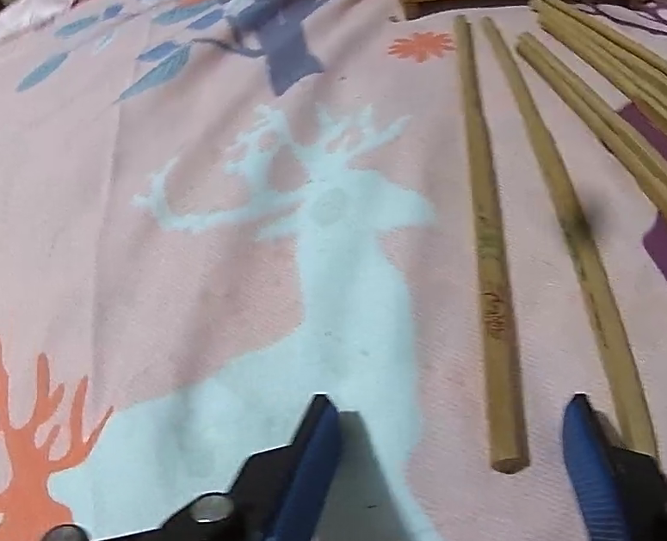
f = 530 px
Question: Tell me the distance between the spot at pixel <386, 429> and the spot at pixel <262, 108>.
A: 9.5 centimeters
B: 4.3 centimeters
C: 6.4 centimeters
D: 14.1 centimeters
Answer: D

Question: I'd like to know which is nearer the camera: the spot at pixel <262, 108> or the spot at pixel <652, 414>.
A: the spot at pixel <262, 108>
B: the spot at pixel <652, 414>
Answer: B

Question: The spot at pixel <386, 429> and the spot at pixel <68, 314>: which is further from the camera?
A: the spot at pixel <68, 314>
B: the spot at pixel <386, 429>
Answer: A

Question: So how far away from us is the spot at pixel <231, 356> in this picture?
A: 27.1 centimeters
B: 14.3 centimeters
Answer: B

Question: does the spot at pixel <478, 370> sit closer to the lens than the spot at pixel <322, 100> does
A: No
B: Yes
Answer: B

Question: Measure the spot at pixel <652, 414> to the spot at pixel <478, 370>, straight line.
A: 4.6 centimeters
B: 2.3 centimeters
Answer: A

